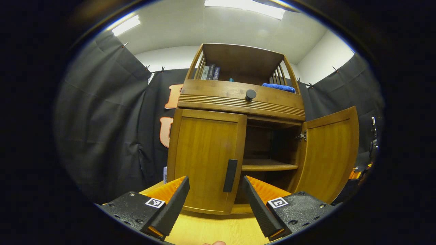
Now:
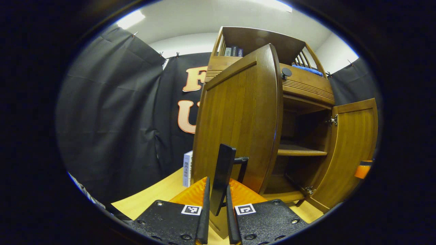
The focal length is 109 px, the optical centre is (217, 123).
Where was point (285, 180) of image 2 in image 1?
hidden
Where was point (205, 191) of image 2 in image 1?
on the gripper
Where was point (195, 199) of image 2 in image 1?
on the gripper
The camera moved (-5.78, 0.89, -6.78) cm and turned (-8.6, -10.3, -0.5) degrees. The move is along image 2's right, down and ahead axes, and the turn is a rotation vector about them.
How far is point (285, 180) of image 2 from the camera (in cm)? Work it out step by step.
In image 1: hidden, so can't triangulate
Depth by eye ≈ 52.8 cm
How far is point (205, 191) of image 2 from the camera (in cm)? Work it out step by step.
In image 1: it moves with the camera, so can't triangulate
Depth by eye ≈ 9.6 cm
